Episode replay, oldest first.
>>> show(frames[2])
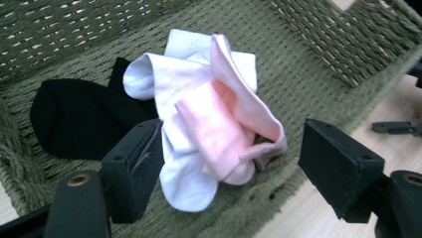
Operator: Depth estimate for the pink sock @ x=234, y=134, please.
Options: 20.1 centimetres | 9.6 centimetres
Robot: 20.1 centimetres
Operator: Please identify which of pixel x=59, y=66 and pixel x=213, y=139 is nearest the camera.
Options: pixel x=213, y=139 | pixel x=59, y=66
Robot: pixel x=213, y=139
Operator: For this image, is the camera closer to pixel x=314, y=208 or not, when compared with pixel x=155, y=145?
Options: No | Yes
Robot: No
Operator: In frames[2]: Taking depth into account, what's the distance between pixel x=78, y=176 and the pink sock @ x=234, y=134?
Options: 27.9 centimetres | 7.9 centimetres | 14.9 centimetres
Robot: 14.9 centimetres
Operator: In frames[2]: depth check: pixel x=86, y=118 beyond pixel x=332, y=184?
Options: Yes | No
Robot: Yes
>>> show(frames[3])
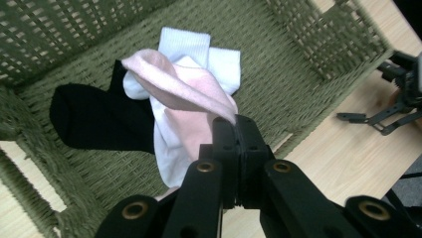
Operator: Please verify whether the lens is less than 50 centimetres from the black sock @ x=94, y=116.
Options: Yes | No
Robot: Yes
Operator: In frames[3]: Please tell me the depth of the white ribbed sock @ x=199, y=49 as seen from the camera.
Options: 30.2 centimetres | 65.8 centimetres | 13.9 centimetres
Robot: 30.2 centimetres
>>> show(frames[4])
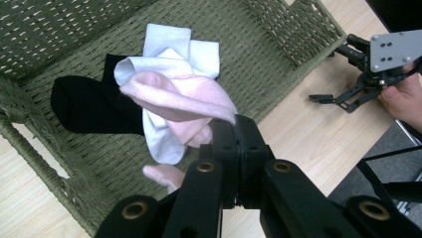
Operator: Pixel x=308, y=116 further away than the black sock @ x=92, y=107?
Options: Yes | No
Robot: Yes
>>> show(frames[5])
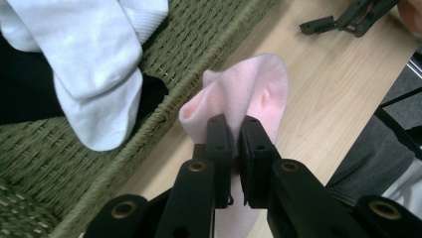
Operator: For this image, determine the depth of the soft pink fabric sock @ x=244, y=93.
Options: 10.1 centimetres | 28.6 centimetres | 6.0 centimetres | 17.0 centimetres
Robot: 10.1 centimetres
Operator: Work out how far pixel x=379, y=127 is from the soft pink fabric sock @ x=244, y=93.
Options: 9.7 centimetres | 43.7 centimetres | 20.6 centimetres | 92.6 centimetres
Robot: 43.7 centimetres
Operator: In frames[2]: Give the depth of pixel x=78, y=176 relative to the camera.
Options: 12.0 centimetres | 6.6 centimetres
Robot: 6.6 centimetres
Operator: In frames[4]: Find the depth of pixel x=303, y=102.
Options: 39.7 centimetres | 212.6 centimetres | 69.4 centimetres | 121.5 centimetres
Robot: 39.7 centimetres
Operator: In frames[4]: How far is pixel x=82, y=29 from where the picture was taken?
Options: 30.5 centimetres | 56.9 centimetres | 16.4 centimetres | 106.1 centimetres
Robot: 30.5 centimetres
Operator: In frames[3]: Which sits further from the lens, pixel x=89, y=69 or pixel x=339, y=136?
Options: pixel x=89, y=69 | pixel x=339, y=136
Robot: pixel x=339, y=136
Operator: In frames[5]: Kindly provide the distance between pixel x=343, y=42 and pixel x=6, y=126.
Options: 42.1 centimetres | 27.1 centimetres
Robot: 42.1 centimetres
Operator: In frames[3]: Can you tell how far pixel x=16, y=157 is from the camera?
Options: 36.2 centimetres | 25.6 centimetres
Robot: 25.6 centimetres
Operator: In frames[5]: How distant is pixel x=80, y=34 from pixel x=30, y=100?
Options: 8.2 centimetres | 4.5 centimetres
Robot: 8.2 centimetres
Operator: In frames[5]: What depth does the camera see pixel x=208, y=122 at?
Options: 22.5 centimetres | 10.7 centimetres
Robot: 10.7 centimetres
